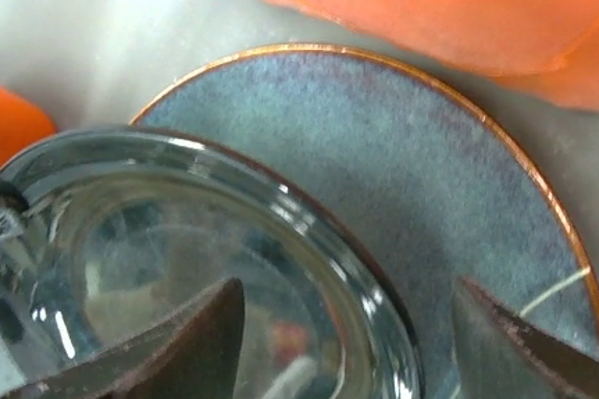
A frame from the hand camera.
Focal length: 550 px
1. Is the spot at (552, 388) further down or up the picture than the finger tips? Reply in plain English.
The spot at (552, 388) is further down in the picture.
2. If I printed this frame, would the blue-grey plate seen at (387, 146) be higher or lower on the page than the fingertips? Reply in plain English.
The blue-grey plate seen at (387, 146) is higher in the frame.
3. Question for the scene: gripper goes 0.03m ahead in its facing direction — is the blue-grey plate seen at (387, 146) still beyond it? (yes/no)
Yes.
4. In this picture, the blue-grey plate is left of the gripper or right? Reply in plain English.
Right, no doubt.
